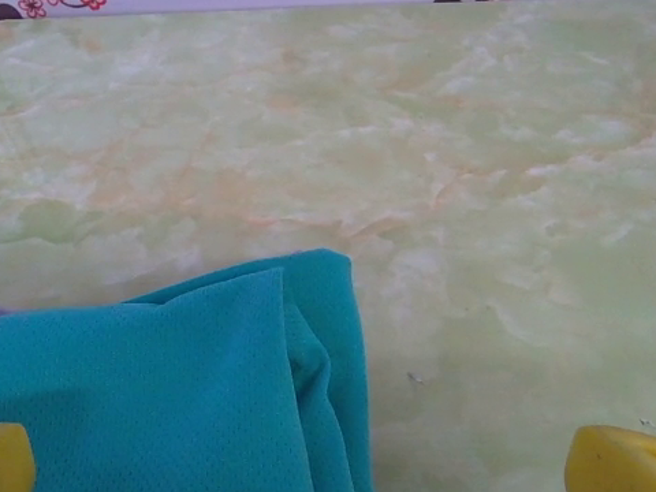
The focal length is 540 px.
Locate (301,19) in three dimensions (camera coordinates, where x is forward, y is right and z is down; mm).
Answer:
(371, -19, -156)

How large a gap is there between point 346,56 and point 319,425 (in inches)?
10.34

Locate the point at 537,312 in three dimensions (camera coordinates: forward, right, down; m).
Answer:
(0.204, 0.078, 0.025)

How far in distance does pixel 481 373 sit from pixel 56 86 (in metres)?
0.288

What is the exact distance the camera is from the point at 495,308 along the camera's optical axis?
20.5cm

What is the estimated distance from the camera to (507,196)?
24.8 cm

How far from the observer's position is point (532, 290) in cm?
21.1

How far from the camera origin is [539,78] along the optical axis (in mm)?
317

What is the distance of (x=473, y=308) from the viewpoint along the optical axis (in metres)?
0.205

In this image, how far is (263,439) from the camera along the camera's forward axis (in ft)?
0.371

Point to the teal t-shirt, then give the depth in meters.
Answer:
[127,431], 0.116 meters

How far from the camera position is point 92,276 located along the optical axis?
214mm

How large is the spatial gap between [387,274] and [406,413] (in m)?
0.059

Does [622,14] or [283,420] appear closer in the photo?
[283,420]

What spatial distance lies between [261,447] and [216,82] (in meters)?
0.251

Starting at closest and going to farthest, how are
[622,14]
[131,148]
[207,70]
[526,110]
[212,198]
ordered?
[212,198], [131,148], [526,110], [207,70], [622,14]

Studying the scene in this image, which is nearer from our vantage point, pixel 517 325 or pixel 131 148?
pixel 517 325

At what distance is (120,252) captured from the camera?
0.733 feet
